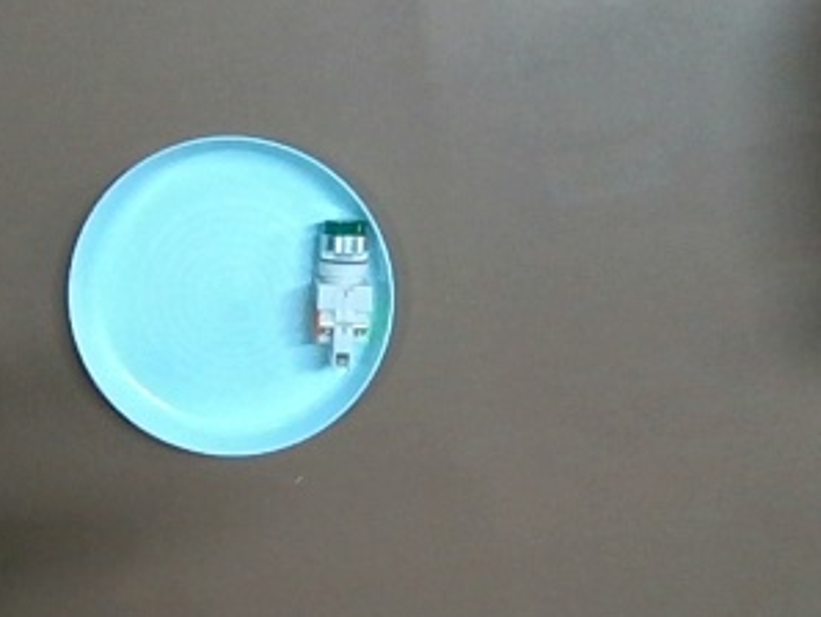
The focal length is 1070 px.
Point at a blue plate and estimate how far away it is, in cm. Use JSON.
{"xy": [196, 249], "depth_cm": 61.6}
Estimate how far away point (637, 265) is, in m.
0.622
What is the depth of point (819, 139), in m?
0.610
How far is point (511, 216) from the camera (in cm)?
61.7
